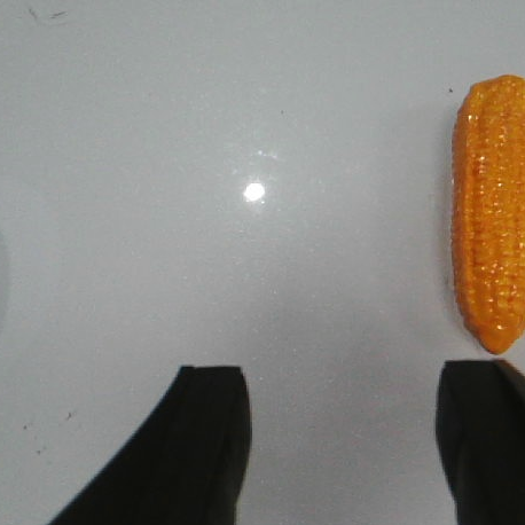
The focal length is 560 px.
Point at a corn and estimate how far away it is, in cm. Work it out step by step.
Position in the image: (506, 114)
Edge pixels: (489, 351), (504, 76)
Size in the image = sqrt((504 - 489)^2 + (351 - 76)^2) = 275 px
Physical size ≈ 13.5 cm
Depth = focal length * physical size / size in the image = 560 * 13.5 / 275 = 27.5 cm
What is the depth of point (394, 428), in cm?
26.4
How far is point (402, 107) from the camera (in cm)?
33.3
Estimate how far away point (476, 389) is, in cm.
10.2
